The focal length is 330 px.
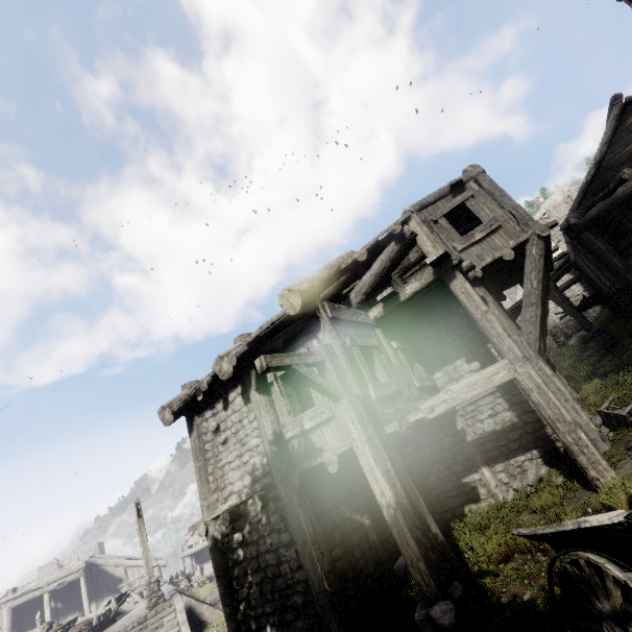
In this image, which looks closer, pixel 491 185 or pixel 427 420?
pixel 427 420

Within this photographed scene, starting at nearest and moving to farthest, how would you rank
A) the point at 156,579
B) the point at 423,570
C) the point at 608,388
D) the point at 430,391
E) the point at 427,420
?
the point at 423,570 → the point at 427,420 → the point at 430,391 → the point at 608,388 → the point at 156,579

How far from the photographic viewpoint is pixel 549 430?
833 cm

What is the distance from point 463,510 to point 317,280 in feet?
24.9

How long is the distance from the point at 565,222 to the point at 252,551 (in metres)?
16.0

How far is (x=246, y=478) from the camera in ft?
25.0

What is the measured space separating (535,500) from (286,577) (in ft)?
17.6

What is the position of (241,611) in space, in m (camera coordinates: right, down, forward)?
(-1.58, 6.25, 7.13)

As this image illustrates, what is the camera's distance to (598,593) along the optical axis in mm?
2875

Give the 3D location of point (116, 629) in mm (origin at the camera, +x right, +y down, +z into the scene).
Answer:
(-9140, 14328, 15478)

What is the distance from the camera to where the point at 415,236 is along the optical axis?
8596 mm

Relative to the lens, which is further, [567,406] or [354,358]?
[567,406]

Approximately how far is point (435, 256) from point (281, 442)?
5.41 meters

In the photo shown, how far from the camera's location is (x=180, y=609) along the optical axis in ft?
48.7

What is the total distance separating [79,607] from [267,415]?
34.3m

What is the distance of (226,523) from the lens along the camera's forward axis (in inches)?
288

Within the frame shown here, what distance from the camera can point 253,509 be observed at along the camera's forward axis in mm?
7294

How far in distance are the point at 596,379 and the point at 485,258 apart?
947 cm

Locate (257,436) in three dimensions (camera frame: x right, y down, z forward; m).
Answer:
(-1.34, 2.74, 7.64)

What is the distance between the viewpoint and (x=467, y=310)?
25.5ft

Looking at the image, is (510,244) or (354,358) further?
(510,244)

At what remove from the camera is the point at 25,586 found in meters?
26.3

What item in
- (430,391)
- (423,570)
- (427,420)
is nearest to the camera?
(423,570)
